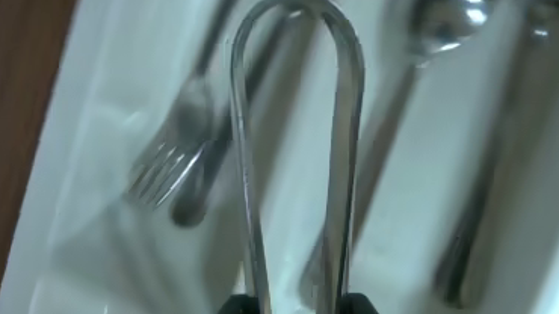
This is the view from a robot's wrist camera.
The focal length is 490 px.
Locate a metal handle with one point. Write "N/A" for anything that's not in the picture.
(343,147)
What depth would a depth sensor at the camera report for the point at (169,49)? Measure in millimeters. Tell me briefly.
Looks like 256 mm.
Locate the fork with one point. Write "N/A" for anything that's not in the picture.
(172,169)
